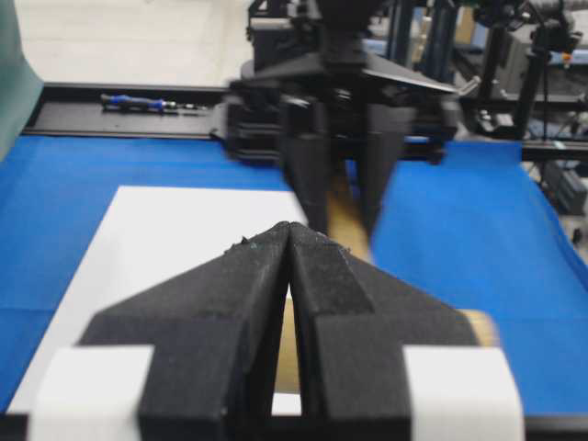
> Estimate how far point (76, 117) lies from point (424, 330) in the physical scene. Measure in m. Digits only.
0.847
> For this image, is the camera closer to point (204, 197) or not, when compared with point (76, 117)? (yes/no)
Yes.
> From the viewpoint of this shot, is point (110, 46) under 1 metre away? (yes/no)
No.
> Distance, point (548, 206) to point (429, 270) in m? Digits only.
0.592
> Looking at this photo, is point (424, 330) or point (548, 206) farther from where the picture was taken?
point (548, 206)
> More than 0.42 metres between the camera and point (352, 95)? (yes/no)
No.
